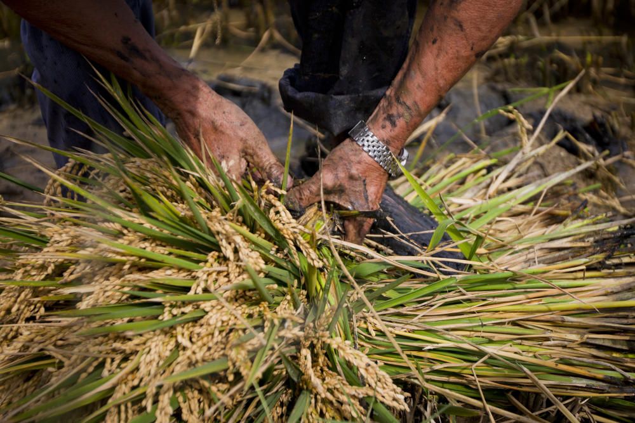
Is it the case that pixel [152, 254] is closer to the camera than the silver wristwatch? Return a boolean.
=> true
So how far away from us is pixel [159, 144] in this picture? Answer in a sentence.
=> It's about 635 mm away.
How far from pixel [21, 293] is the silver wristwatch near [378, 149]? Answer in a sentence.
=> My estimate is 356 mm.
So how far away from us is pixel [43, 4] in this picture? Tell me briefly.
=> 567 mm, roughly.
Depth estimate for pixel [21, 293], please. Tell me briefly.
=> 562 mm from the camera.
How far is pixel [152, 254] from pixel [159, 144]? Tell me briefly.
=> Roughly 139 mm.
